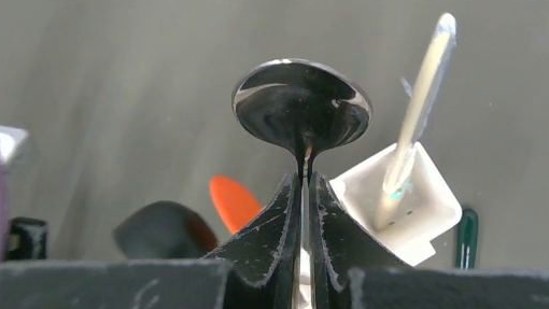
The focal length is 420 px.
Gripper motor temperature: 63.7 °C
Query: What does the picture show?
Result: A gripper holds a shiny dark metal utensil with a rounded head above a grey surface, with a white container, a pale stick and orange, black and green items nearby.
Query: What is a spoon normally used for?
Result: Scooping, stirring or serving food
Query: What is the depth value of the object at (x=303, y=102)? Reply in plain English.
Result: Depth: 5.5 inches.
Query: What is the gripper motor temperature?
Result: 63.7 °C
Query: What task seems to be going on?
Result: Picking up or moving a utensil
